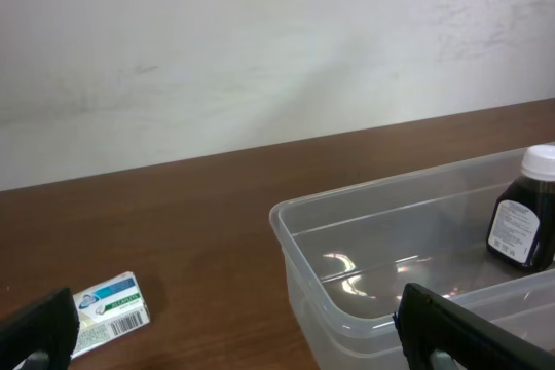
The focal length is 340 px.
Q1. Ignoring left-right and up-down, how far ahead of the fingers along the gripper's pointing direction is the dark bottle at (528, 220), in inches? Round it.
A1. 7 in along the approach axis.

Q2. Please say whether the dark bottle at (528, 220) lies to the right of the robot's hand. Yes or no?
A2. yes

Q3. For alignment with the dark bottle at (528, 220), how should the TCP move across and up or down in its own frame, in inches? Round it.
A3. In the gripper frame, pointing the fingers straight at the dark bottle at (528, 220) calls for a shift of 10 in right and 3 in down.

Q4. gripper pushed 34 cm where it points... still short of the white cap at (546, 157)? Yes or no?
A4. no

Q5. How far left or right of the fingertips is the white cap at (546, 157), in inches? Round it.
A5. 10 in right to line up with the white cap at (546, 157).

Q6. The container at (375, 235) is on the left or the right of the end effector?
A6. Looks like right.

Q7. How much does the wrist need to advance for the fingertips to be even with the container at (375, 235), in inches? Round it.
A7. I'd say 8 in.

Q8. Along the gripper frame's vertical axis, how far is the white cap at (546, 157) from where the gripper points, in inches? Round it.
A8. For the arm to point straight at the white cap at (546, 157), its up/down shift in the tool frame is 1 in down.

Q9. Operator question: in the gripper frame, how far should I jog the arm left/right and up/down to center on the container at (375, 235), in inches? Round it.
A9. The alignment correction needed for the container at (375, 235) in the gripper frame is 5 in right and 4 in down.

